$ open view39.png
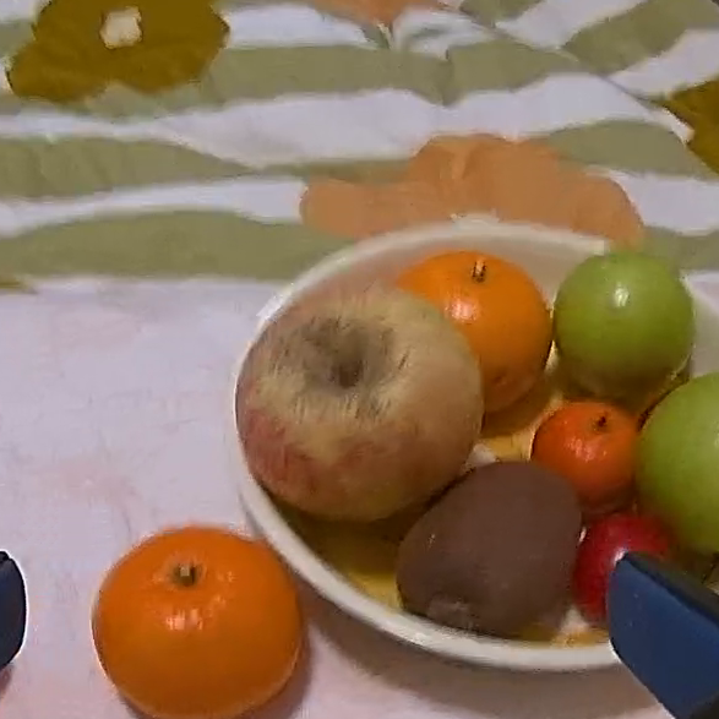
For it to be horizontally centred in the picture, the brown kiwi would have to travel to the left.
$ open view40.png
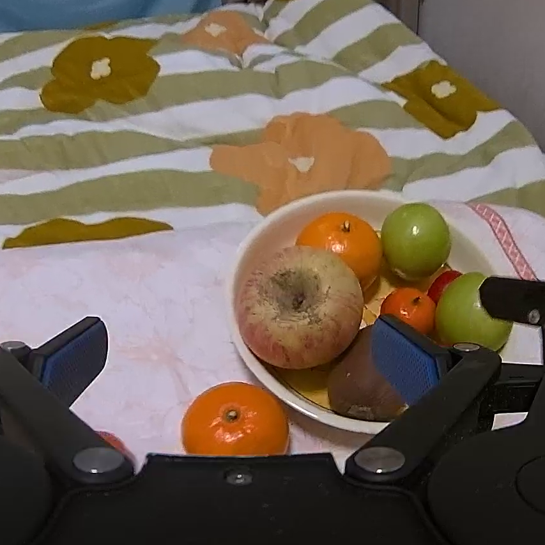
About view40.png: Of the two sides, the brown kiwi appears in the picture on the right.
